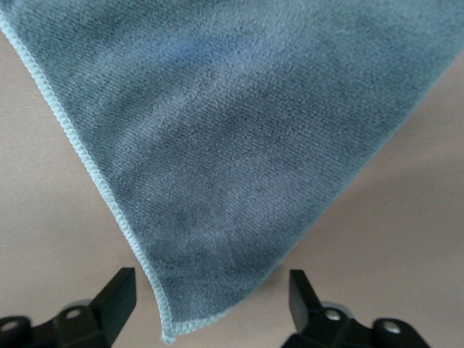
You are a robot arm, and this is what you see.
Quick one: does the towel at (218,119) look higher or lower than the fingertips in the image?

higher

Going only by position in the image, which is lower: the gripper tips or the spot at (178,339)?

the spot at (178,339)

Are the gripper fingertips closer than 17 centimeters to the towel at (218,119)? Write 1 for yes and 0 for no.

1

